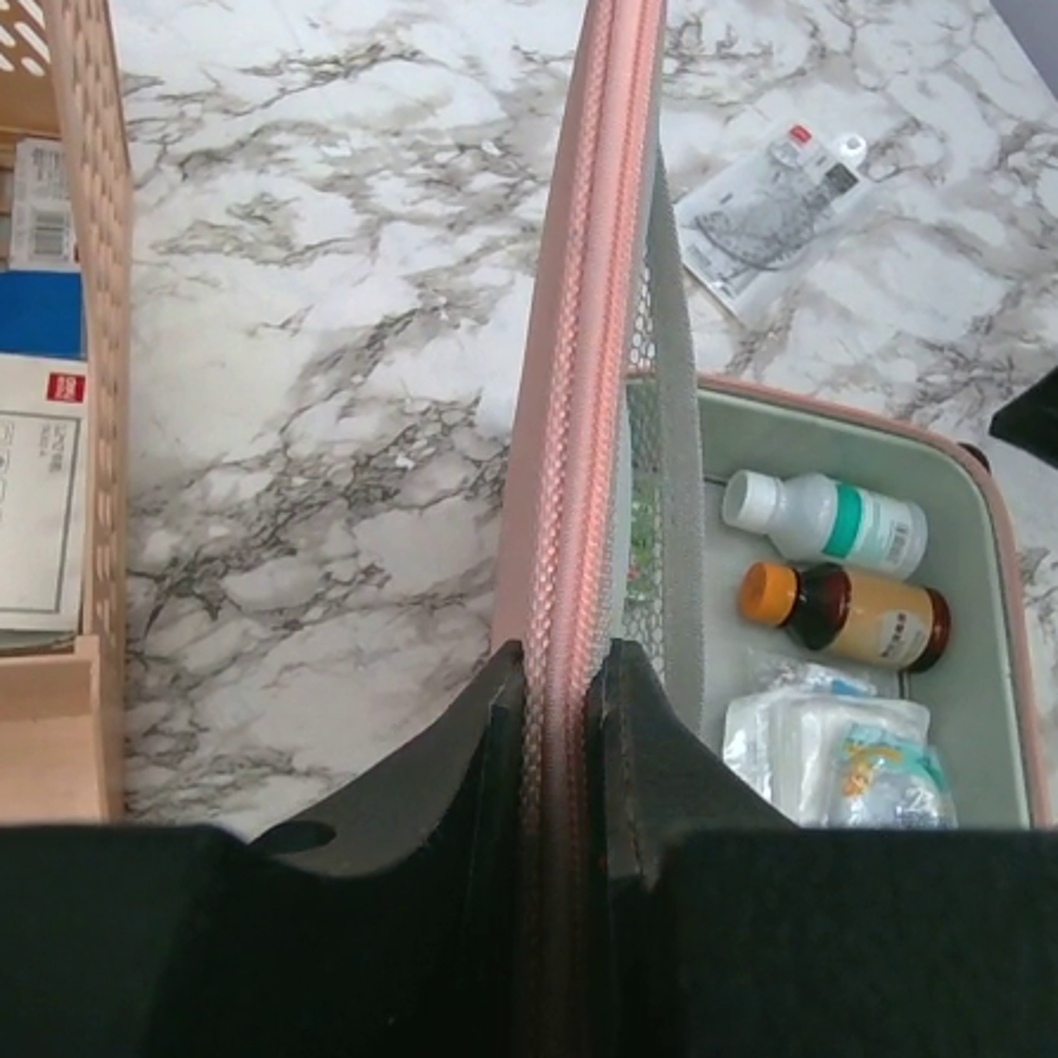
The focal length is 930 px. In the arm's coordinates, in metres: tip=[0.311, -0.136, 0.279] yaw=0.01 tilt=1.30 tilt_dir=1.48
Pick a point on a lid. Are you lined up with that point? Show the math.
Lid: pixel (769, 591)
Spot straight below the gripper: (566, 661)
Offset right in the picture ~ 0.171 m
Offset up in the picture ~ 0.113 m
Picture right, in the arm's axes = (cos(yaw), sin(yaw)) = (cos(0.01), sin(0.01)) = (1.000, 0.010)
Picture up, in the arm's axes = (-sin(yaw), cos(yaw)) = (-0.010, 1.000)
Move = offset right * picture right + offset up * picture up = 0.171 * (1.000, 0.010) + 0.113 * (-0.010, 1.000) = (0.170, 0.115) m
Target = tip + move = (0.311, -0.136) + (0.170, 0.115) = (0.481, -0.021) m
Distance to move = sqrt(0.170**2 + 0.115**2) = 0.205 m
Lined up (within 0.02 m)? 0.205 >= 0.02, so no
